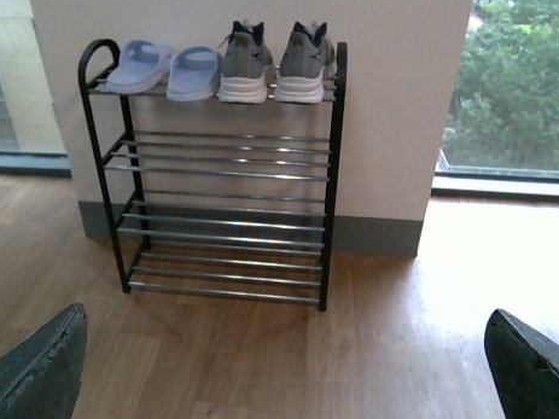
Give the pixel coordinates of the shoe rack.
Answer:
(221, 238)

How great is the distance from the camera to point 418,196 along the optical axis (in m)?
1.223

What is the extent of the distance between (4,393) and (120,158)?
1210mm

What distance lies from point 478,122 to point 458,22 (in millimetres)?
590

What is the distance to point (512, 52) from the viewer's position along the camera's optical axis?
1.398 m

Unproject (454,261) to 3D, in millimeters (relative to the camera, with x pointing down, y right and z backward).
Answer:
(145, 484, -1365)

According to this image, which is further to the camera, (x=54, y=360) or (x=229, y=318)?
(x=229, y=318)

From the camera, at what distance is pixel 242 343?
1.081 metres

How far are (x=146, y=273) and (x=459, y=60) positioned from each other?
2.952 ft

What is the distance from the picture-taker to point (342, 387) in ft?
3.283

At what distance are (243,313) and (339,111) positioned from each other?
531mm

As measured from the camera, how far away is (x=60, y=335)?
84mm

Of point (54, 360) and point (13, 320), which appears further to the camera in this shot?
point (13, 320)

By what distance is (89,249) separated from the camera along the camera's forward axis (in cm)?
136.3

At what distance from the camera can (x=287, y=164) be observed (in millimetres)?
1176

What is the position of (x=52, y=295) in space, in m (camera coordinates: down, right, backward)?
(0.222, -0.587, -1.201)

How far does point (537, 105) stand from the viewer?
1.473 meters
